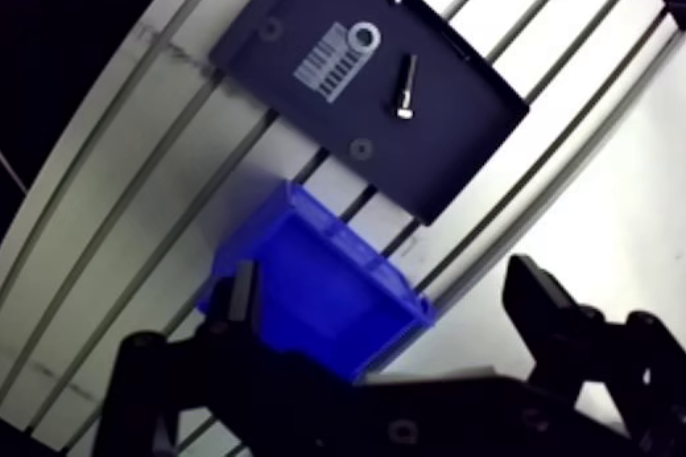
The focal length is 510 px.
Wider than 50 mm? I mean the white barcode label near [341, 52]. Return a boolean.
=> false
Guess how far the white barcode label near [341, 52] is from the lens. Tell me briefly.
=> From the lens, the white barcode label near [341, 52] is about 35.3 cm away.
